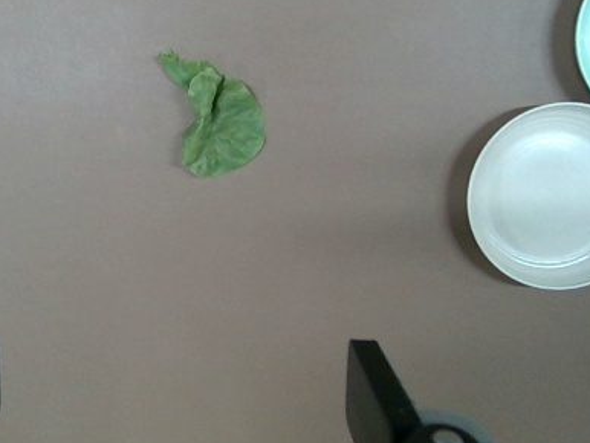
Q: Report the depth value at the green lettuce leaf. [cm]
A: 63.5
